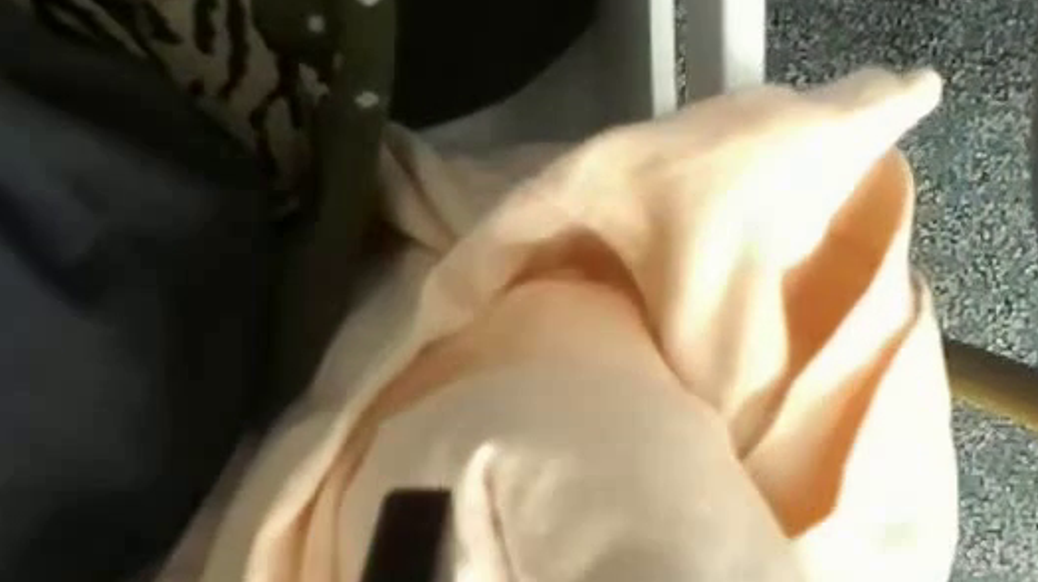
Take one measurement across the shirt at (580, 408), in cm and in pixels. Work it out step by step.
Physical size ≈ 11.3 cm
Edges: (332, 347), (955, 502)
Apparent size = √((955 − 332)² + (502 − 347)²) = 642 px
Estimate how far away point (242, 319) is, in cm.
27.6
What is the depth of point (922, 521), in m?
0.230
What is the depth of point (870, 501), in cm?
22.0
